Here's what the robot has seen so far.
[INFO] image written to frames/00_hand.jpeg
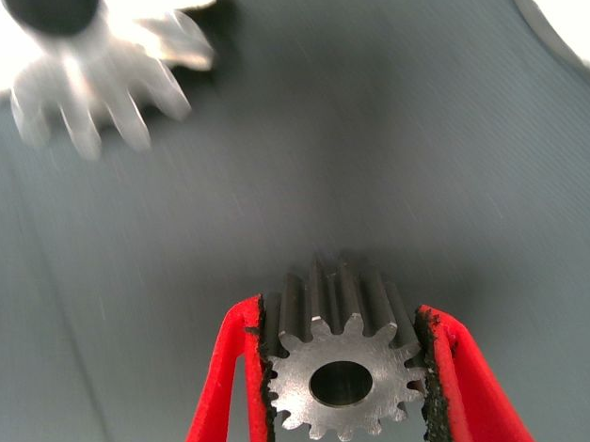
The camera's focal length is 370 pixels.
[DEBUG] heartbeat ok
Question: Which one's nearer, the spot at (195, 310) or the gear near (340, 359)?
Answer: the gear near (340, 359)

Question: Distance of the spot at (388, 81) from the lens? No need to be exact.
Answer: 9 cm

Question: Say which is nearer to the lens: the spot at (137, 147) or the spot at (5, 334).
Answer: the spot at (137, 147)

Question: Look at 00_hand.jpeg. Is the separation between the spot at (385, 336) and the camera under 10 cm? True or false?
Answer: true

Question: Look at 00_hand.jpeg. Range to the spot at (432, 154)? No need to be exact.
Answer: 10 cm

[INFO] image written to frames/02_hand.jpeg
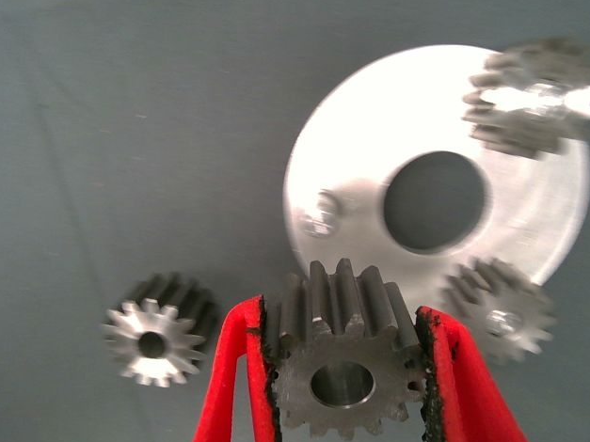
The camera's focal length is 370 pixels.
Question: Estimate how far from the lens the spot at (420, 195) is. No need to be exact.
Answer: 18 cm

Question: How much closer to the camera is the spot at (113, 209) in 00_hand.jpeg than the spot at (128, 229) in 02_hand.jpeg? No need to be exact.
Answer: 9 cm

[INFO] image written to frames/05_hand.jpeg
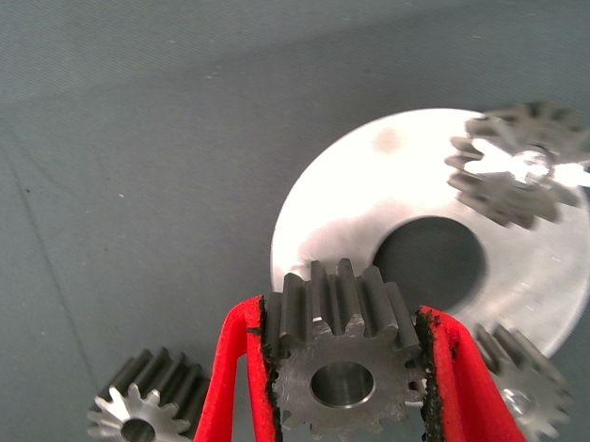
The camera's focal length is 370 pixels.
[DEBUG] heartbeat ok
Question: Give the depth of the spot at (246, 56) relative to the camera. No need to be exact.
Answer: 16 cm

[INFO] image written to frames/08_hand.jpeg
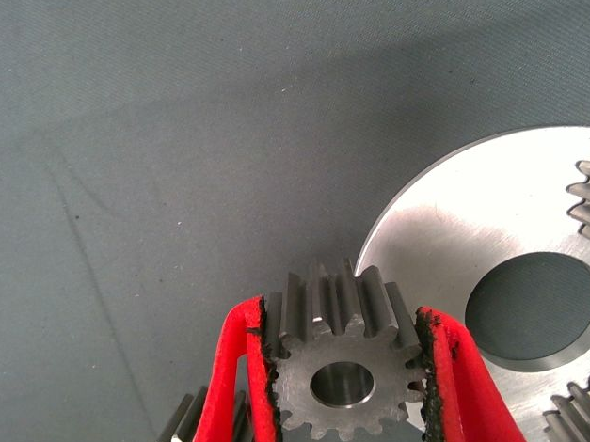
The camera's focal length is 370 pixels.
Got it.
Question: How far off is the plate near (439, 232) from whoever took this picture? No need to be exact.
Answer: 13 cm

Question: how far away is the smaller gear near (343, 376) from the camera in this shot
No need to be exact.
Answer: 9 cm

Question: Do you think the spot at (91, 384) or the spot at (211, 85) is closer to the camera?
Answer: the spot at (211, 85)

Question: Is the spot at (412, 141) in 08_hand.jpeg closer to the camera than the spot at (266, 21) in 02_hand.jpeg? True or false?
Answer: true

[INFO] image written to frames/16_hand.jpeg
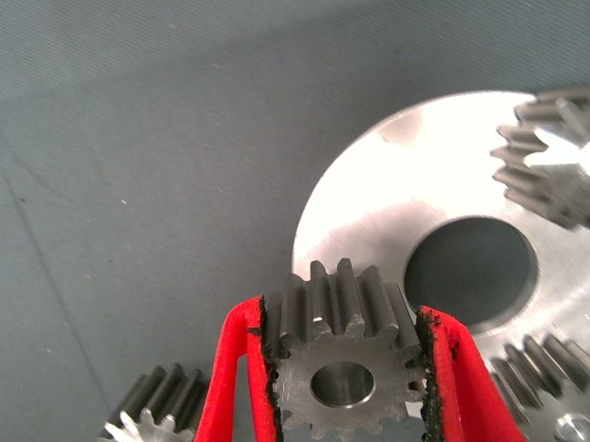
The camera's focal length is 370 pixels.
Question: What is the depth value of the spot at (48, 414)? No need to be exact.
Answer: 20 cm

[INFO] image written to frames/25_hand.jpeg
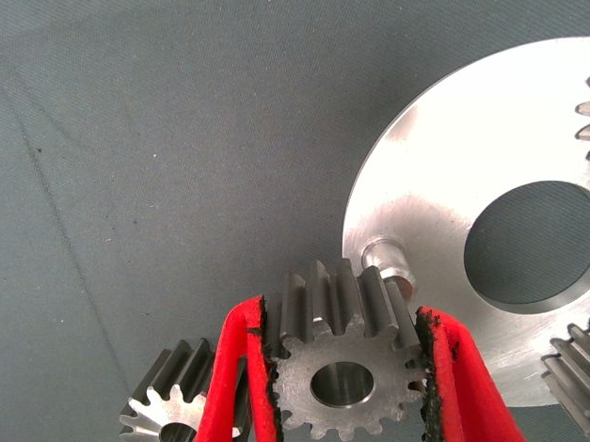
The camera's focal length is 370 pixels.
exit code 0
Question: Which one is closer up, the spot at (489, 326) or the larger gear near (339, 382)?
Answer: the larger gear near (339, 382)

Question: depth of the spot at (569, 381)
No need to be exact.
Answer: 13 cm

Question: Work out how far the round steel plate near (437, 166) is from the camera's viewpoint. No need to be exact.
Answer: 13 cm

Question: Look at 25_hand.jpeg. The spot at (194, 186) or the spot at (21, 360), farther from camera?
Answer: the spot at (21, 360)

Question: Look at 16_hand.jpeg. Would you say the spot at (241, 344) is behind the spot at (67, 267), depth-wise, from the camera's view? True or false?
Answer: false

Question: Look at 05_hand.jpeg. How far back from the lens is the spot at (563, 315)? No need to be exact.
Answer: 17 cm

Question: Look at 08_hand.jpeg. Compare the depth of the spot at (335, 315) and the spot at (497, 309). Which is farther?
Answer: the spot at (497, 309)

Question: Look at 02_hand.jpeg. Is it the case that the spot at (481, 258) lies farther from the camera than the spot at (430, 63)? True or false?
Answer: true

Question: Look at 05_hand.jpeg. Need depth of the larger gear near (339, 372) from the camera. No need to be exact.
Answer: 9 cm

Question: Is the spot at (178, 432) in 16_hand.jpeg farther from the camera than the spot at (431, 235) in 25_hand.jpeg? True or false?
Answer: true

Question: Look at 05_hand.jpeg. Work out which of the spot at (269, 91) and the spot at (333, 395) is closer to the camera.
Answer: the spot at (333, 395)

